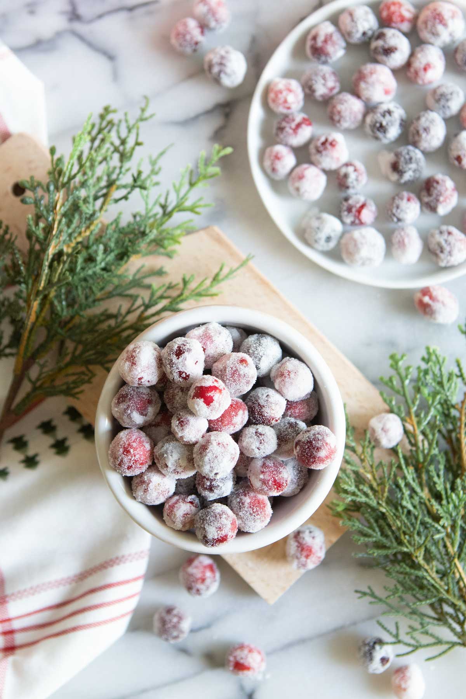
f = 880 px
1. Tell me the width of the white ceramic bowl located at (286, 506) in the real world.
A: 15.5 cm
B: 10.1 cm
B
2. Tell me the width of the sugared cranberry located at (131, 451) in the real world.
1.7 cm
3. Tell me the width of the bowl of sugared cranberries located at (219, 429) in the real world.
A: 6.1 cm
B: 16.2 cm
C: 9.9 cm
C
